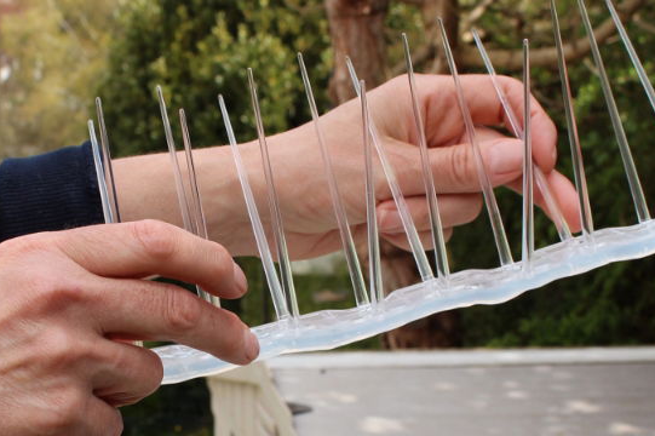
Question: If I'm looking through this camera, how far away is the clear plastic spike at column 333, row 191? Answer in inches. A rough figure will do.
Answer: 32 in

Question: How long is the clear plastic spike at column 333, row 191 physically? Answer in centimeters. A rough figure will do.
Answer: 11 cm

